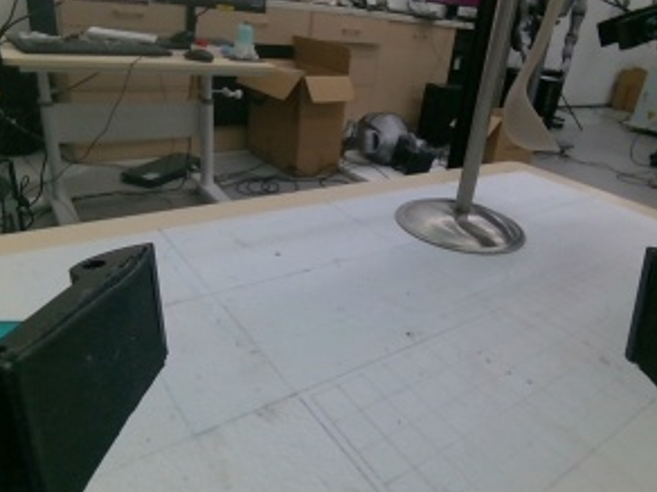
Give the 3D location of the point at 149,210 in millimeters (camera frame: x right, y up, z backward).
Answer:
(-724, 147, -1998)

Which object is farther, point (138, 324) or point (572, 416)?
point (572, 416)

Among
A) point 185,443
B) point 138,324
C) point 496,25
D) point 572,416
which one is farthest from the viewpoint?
point 496,25

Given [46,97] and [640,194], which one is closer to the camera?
[46,97]

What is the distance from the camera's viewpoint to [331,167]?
2615 millimetres

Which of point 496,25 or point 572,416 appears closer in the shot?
point 572,416

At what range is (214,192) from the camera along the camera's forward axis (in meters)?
2.10

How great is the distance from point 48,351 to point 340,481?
0.22 metres

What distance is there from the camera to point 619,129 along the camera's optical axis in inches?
168.73

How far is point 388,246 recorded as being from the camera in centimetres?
49.8

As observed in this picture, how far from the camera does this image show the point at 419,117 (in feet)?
11.01

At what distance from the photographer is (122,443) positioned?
251 mm

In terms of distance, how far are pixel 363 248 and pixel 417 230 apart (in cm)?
7.7

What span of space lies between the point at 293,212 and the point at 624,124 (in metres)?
4.89

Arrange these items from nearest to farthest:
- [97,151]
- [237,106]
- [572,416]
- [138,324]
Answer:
1. [138,324]
2. [572,416]
3. [97,151]
4. [237,106]

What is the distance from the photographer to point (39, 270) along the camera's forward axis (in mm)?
391

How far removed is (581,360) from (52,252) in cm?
43.3

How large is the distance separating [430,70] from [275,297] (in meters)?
3.23

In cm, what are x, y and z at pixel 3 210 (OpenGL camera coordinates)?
(-97.7, 10.9, -148.8)

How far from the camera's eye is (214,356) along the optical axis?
1.050 feet

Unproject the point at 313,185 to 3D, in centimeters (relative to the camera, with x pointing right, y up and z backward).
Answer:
(-7.0, 30.2, -242.0)

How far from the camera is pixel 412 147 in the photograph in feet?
8.46

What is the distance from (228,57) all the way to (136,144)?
96.7cm
